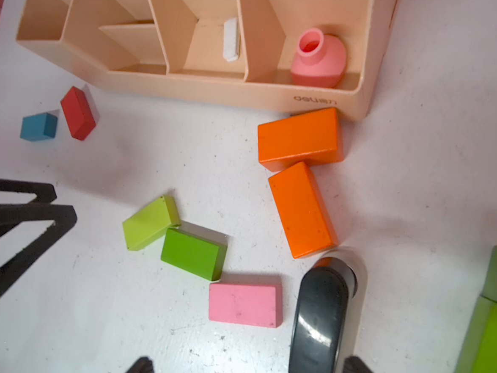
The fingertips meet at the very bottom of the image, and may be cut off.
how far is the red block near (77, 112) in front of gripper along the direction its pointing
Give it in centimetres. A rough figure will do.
Something like 30 cm.

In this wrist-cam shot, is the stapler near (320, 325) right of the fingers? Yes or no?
yes

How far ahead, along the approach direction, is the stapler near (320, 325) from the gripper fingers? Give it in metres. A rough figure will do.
Roughly 0.05 m.

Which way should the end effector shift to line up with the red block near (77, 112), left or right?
Left for the red block near (77, 112).

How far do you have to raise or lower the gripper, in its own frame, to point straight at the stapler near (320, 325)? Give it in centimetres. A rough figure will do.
Shift 4 cm down.

